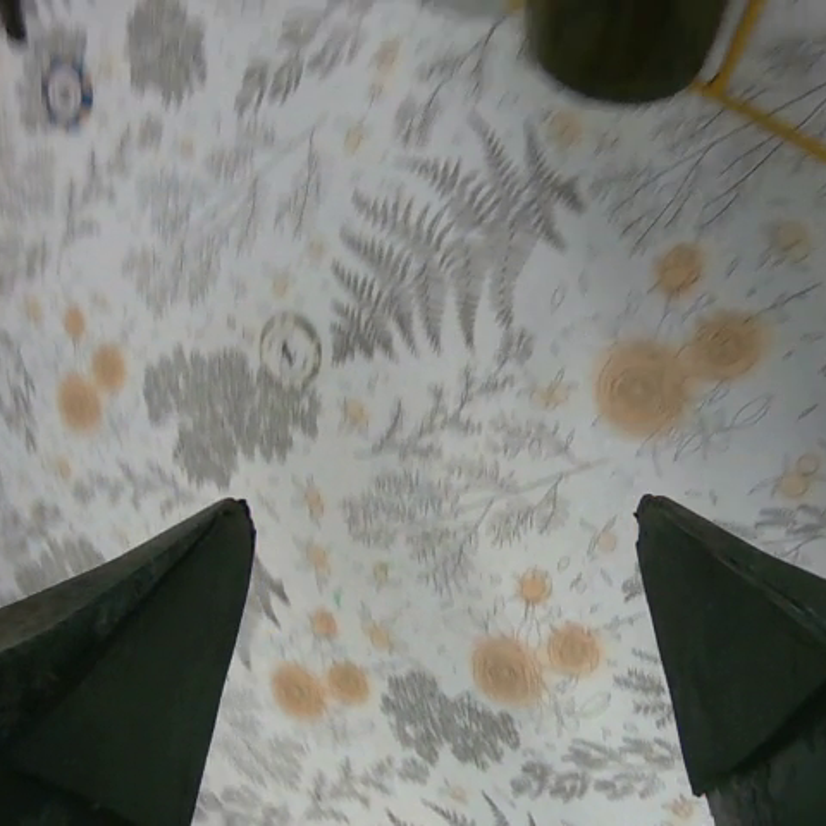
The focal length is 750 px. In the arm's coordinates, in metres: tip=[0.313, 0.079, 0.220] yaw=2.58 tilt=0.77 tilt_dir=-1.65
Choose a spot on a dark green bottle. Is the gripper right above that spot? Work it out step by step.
Dark green bottle: pixel (620, 50)
Spot straight below the gripper: (640, 371)
Offset right in the image: about -0.004 m
Offset up in the image: about 0.124 m
Image right, in the arm's axes = (cos(yaw), sin(yaw)) = (cos(2.58), sin(2.58)) = (-0.846, 0.533)
Image up, in the arm's axes = (-sin(yaw), cos(yaw)) = (-0.533, -0.846)
Move = offset right * image right + offset up * image up = -0.004 * (-0.846, 0.533) + 0.124 * (-0.533, -0.846) = (-0.063, -0.107) m
Goal = tip + move = (0.313, 0.079) + (-0.063, -0.107) = (0.250, -0.028) m
Distance to move = sqrt((-0.063)^2 + (-0.107)^2) = 0.124 m
Lined up (within 0.02 m)? 0.124 >= 0.02, so no
